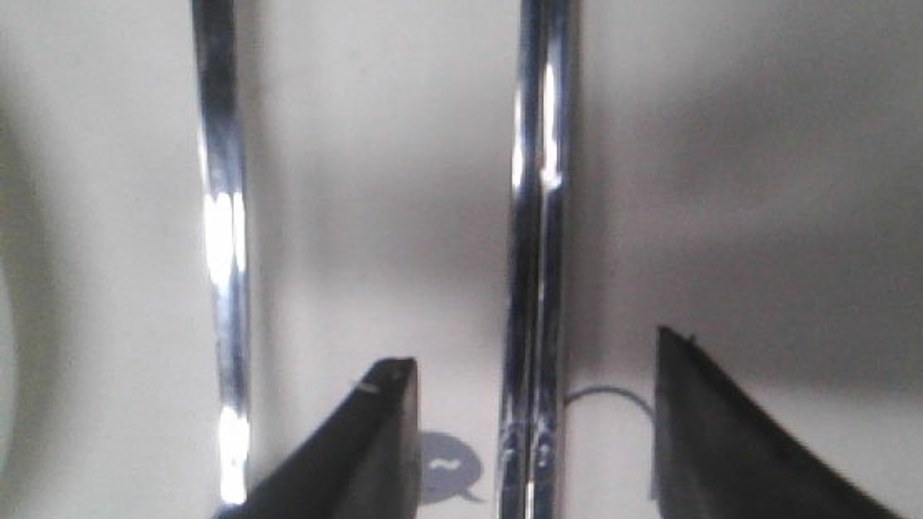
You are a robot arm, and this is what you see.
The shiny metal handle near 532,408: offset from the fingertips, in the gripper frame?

left: 0.1 inches, down: 0.9 inches, forward: 1.3 inches

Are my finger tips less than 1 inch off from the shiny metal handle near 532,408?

no

